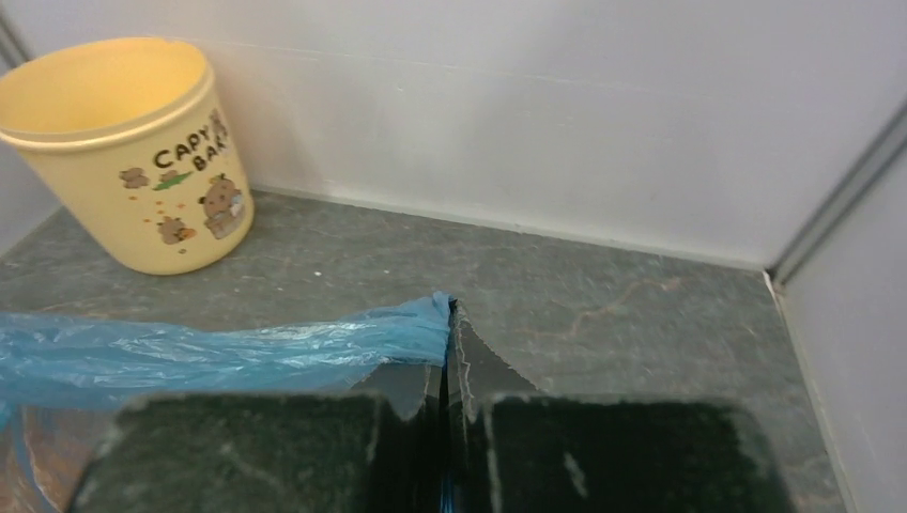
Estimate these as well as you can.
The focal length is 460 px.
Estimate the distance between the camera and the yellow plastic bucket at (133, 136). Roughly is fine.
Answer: 48 cm
